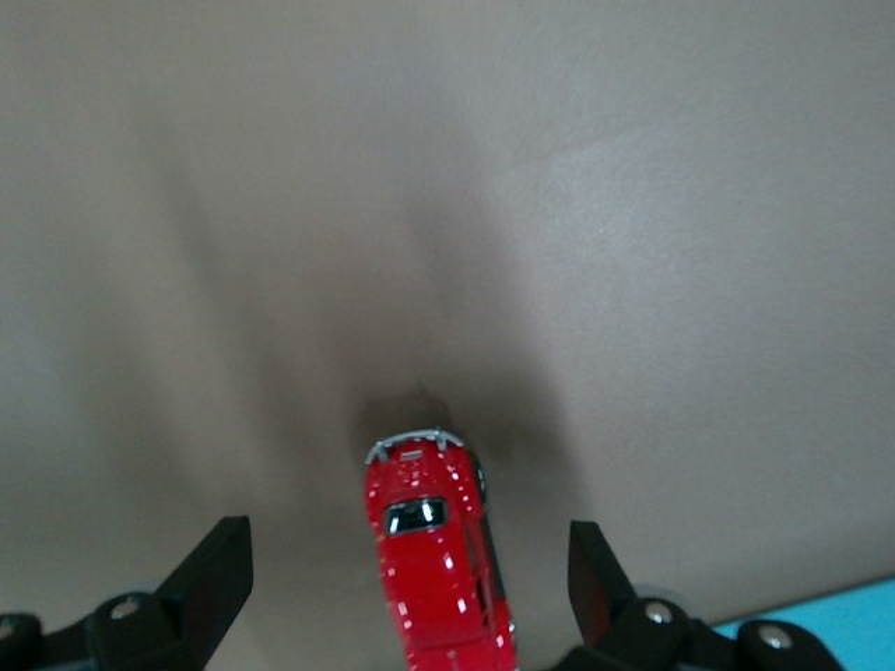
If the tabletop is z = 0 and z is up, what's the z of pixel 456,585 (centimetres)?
4.0 centimeters
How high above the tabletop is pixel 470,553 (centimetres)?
3.2 centimeters
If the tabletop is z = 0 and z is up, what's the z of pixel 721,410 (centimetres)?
0.0 centimeters
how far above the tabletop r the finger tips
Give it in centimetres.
5.8 centimeters
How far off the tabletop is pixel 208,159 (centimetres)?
0.0 centimeters
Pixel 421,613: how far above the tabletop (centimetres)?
4.2 centimeters
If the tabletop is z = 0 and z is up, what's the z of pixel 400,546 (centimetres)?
3.7 centimeters
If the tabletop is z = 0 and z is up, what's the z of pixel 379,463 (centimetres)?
1.7 centimeters
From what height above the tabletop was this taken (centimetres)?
20.7 centimeters
